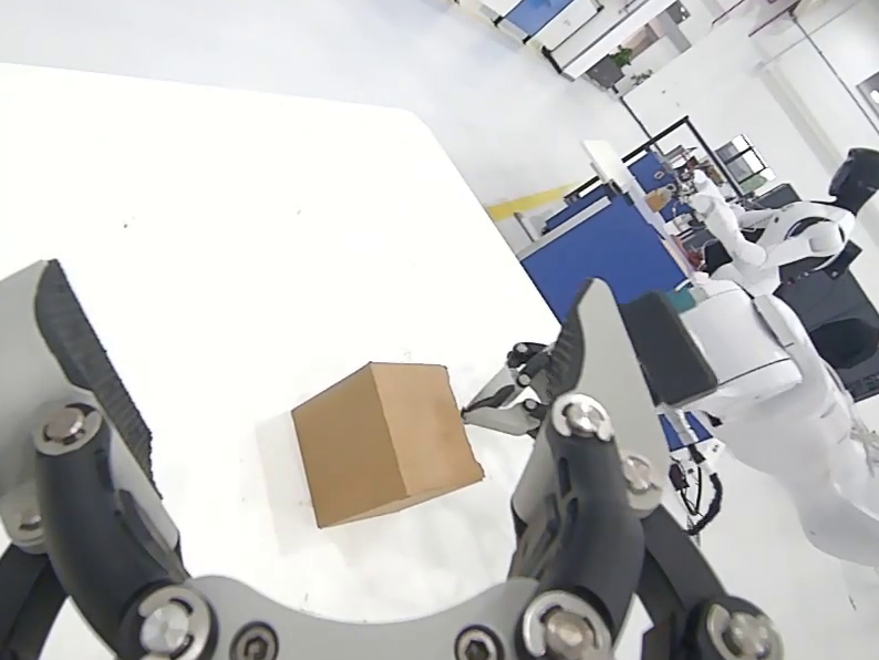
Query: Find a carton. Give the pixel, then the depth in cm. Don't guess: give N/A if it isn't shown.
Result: (383, 440), 31 cm
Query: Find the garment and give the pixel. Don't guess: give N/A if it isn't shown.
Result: N/A
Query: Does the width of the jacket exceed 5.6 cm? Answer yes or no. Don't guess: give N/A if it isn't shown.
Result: N/A
